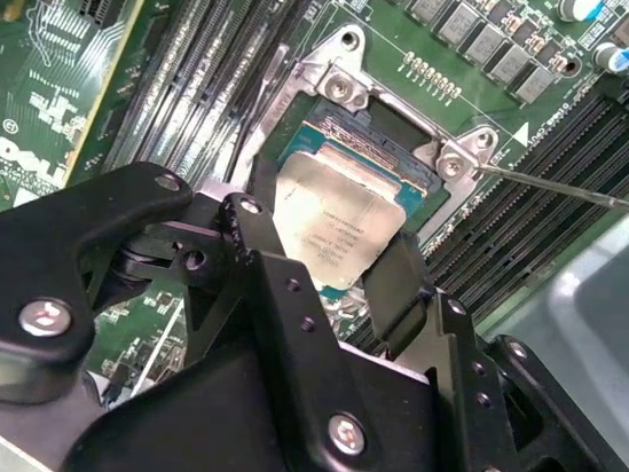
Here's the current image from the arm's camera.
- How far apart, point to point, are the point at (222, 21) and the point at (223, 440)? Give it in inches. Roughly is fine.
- ~5 inches
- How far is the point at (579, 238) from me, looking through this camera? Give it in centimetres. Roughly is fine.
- ~17 centimetres
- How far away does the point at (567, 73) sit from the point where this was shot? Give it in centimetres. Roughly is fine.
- ~15 centimetres
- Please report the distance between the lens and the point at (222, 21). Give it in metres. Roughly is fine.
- ~0.14 metres
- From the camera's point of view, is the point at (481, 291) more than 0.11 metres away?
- yes
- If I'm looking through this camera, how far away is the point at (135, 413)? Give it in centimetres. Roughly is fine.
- ~6 centimetres
